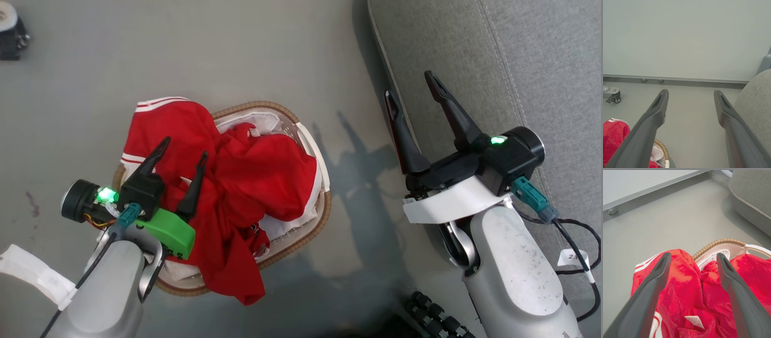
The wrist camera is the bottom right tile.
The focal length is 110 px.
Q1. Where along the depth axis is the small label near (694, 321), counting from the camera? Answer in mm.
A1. Approximately 184 millimeters.

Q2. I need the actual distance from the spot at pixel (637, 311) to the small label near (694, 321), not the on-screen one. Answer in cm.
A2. It's about 15.1 centimeters.

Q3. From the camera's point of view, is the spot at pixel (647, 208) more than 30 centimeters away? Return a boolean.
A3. True

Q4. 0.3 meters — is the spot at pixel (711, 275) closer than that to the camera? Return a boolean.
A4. True

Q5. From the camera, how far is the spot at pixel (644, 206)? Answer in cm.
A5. The spot at pixel (644, 206) sits about 50.9 centimeters away.

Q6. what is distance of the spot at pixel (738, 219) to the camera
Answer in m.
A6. That's 0.492 meters.

